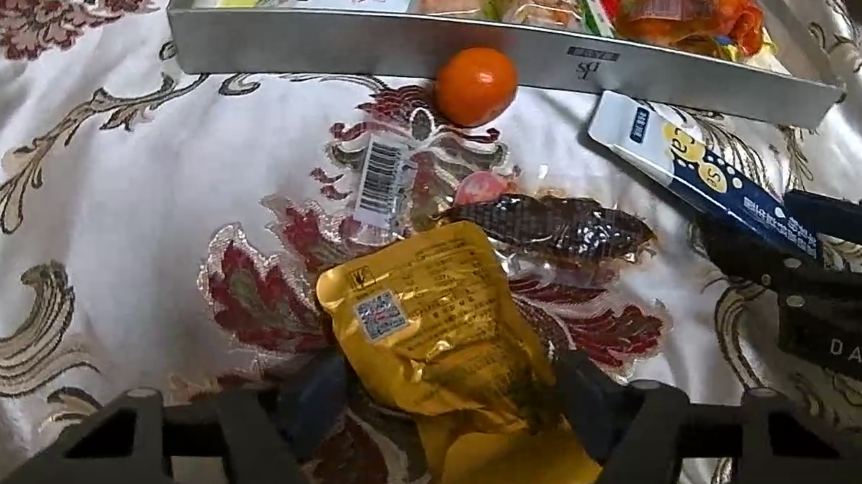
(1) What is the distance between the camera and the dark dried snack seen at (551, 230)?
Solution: 7.8 inches
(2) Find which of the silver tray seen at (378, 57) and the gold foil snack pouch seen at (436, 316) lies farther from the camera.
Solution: the silver tray
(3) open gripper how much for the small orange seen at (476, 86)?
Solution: 1.4 inches
